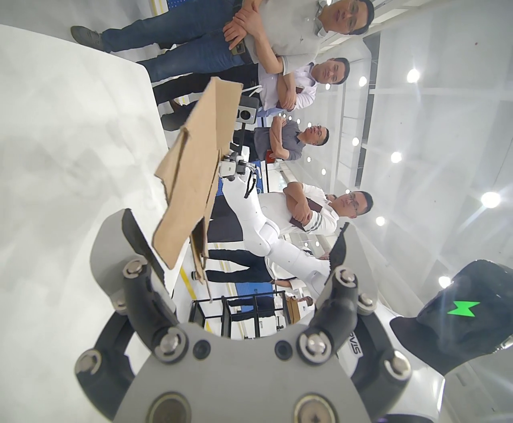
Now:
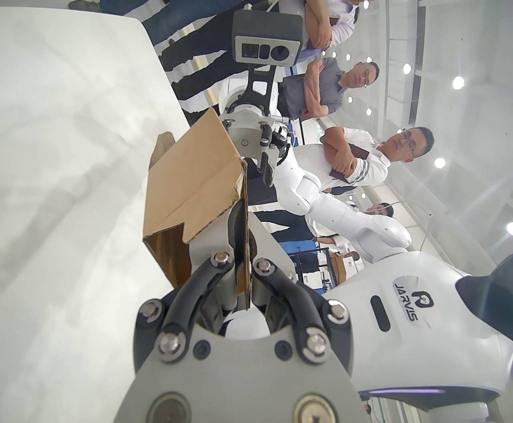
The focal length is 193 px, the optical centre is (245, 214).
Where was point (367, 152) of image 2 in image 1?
[320, 206]
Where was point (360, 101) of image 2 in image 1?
[317, 162]
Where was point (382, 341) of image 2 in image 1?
hidden
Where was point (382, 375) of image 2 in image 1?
hidden
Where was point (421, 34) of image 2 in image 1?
[368, 117]
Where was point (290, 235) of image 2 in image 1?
[249, 276]
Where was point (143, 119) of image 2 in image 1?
[132, 151]
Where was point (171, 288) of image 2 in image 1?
hidden
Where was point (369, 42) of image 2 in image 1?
[327, 117]
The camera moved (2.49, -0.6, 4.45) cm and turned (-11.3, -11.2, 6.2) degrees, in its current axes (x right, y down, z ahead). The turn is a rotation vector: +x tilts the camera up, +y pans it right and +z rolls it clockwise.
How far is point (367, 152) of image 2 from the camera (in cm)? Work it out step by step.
Match in image 1: (320, 206)
Lens distortion: small
Without the rotation = (320, 206) rotated by (11.3, 11.2, -6.2) degrees = (368, 152)
Parallax in x = 368 - 367 = 1 px, too small to triangulate
Estimated depth ~ 102.6 cm
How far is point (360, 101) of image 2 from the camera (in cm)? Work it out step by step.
Match in image 1: (317, 162)
Lens distortion: too large to triangulate
Estimated depth ~ 465.1 cm
